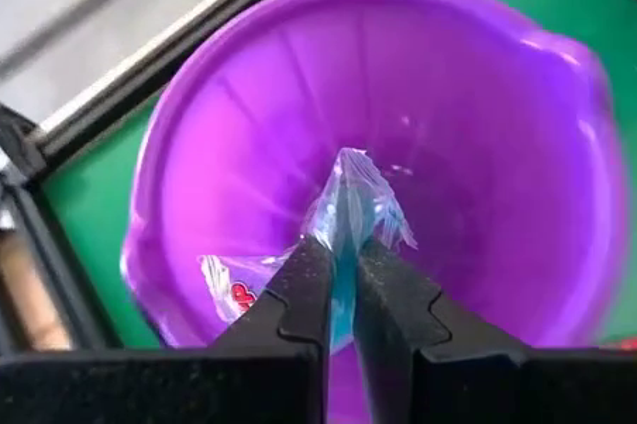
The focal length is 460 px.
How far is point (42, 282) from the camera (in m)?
0.297
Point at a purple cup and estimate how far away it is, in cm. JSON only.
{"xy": [386, 64], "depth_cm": 21.2}
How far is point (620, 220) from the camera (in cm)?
13.8
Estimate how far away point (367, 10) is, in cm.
18.7
